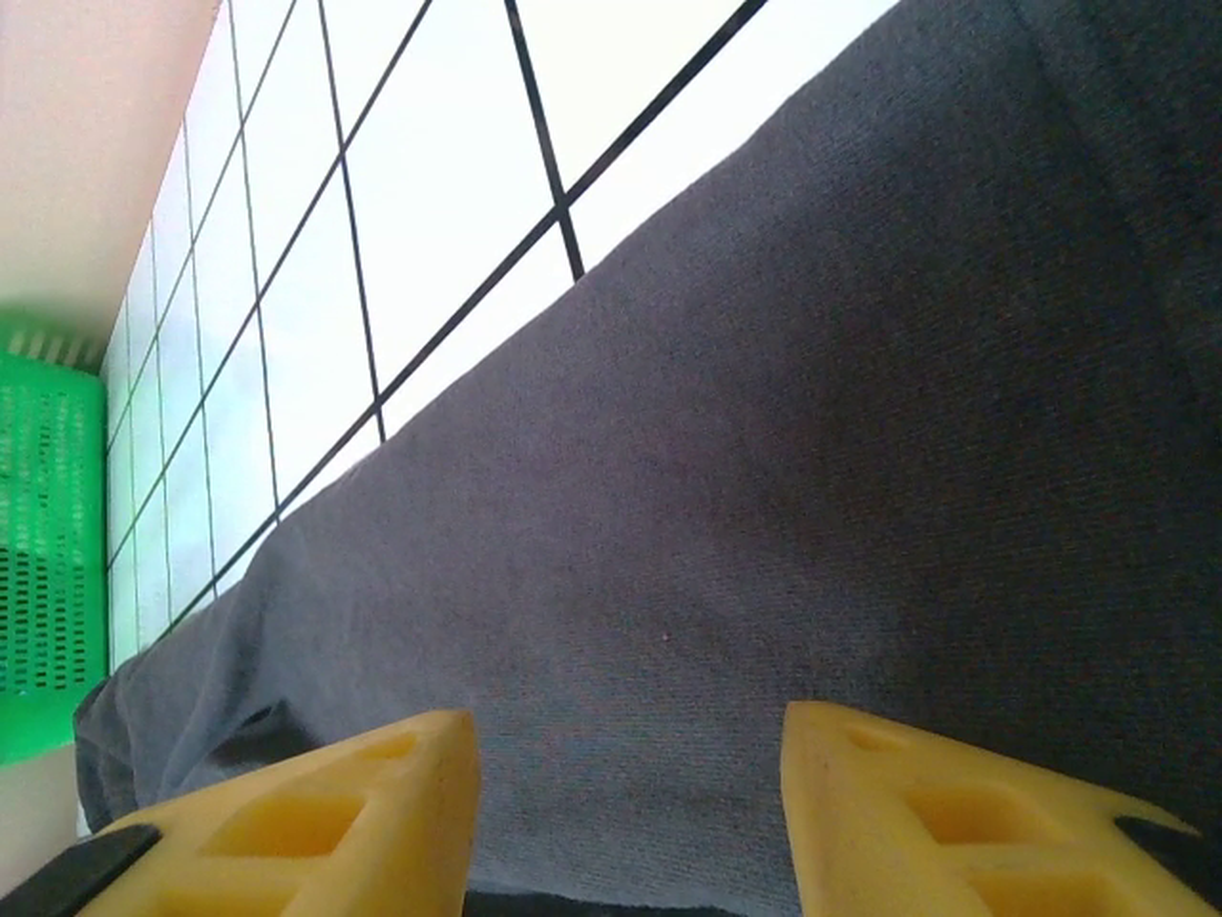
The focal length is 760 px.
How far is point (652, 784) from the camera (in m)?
0.131
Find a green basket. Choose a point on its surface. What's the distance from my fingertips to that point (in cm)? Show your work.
Where the fingertips would meet: pixel (627, 745), depth ≈ 9.3 cm
Green basket: pixel (52, 405), depth ≈ 61.8 cm
Forward = object depth − fingertip depth = 61.8 − 9.3 = 52.5 cm
Right of the fingertips ≈ -46.4 cm
Down from the fingertips ≈ -8.5 cm
Total distance = √(forward² + right² + down²) = √(52.5² + (-46.4)² + (-8.5)²) = 70.6 cm
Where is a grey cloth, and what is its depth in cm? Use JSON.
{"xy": [863, 434], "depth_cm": 10.3}
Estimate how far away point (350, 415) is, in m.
0.251
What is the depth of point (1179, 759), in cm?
7.7
